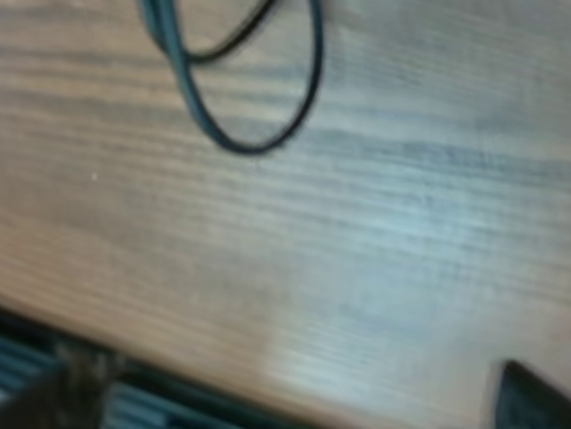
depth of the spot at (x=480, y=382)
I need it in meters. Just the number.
0.269

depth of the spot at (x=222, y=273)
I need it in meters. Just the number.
0.285

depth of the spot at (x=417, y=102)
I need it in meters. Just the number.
0.202

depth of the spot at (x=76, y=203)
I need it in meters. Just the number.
0.291

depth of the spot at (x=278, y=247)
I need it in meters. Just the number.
0.263

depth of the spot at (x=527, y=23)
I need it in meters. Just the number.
0.175

